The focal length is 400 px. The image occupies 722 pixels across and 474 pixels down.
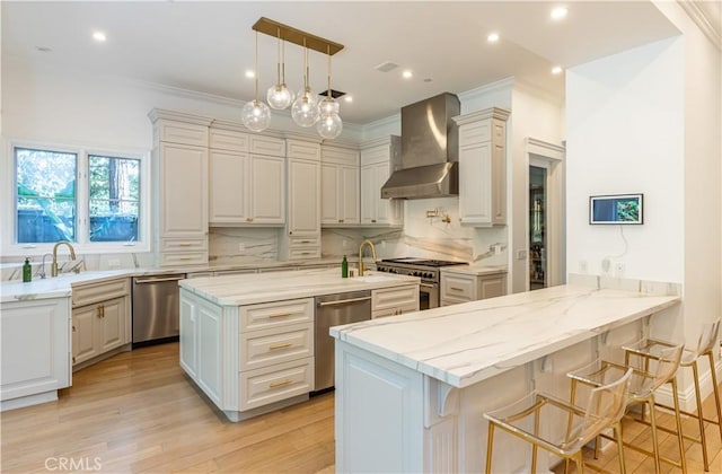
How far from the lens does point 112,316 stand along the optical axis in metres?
3.92

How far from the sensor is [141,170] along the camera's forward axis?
466 cm

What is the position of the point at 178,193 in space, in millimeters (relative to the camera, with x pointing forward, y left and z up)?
(4465, 2059, 491)

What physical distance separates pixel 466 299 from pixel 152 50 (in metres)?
3.94

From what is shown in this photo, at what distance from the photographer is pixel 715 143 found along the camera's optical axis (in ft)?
10.1

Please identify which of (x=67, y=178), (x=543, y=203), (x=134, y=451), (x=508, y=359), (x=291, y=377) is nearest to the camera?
(x=508, y=359)

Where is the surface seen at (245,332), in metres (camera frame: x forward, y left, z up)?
(2.55, 0.75, -0.62)

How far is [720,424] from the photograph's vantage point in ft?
7.50

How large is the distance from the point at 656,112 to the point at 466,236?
251 cm

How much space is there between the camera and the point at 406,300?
3.45 m

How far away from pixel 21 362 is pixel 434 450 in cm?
299

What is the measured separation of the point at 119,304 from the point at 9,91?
7.65 ft

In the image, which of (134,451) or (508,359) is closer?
(508,359)

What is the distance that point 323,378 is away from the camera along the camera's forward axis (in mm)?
2963

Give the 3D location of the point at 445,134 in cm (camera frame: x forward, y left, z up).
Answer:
(486, -103, 125)

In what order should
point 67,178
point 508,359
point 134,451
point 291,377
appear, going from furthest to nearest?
point 67,178, point 291,377, point 134,451, point 508,359

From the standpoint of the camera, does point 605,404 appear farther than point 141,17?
No

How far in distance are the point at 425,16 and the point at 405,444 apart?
3.00 meters

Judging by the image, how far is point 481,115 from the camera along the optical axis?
4.36 m

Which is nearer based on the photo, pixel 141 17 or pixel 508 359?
pixel 508 359

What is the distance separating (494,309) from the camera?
215 cm

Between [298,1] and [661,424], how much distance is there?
12.5ft

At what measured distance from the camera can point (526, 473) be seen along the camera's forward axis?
5.86 feet
